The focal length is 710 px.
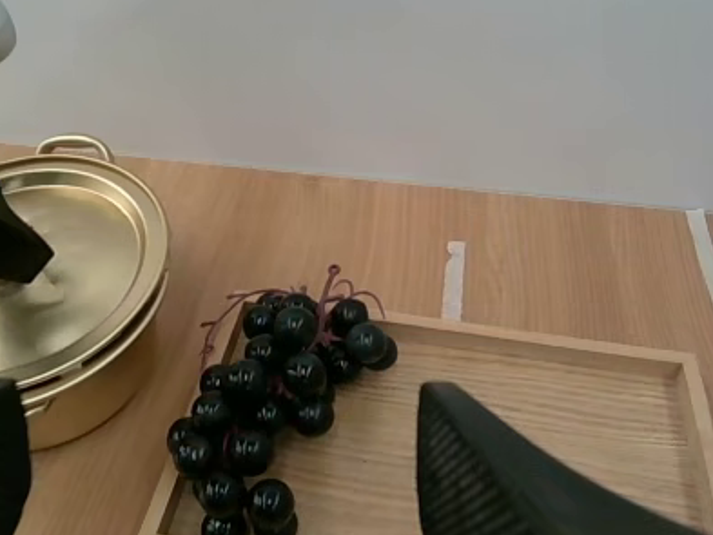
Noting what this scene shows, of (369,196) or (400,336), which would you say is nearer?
(400,336)

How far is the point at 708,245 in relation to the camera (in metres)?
0.485

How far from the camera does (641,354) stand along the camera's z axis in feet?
1.293

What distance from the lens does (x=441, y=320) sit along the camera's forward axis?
41.0cm

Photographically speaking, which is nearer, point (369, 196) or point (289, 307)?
point (289, 307)

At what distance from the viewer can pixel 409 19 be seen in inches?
17.16

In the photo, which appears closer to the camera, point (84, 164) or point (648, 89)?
point (84, 164)

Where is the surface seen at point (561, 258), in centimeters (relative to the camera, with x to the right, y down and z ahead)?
(13.4, -0.7, 47.7)

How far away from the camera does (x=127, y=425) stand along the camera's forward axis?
385mm

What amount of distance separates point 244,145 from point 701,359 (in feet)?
1.100

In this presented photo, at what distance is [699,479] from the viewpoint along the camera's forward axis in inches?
13.94

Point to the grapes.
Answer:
[263, 396]

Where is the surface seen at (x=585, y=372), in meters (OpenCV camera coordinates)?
(0.125, 0.057, 0.404)

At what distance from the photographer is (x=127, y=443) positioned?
0.377 meters

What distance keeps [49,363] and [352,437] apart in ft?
0.511

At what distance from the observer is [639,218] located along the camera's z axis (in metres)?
0.504

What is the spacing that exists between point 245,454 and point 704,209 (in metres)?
0.372

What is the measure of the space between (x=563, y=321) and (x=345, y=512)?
0.181 metres
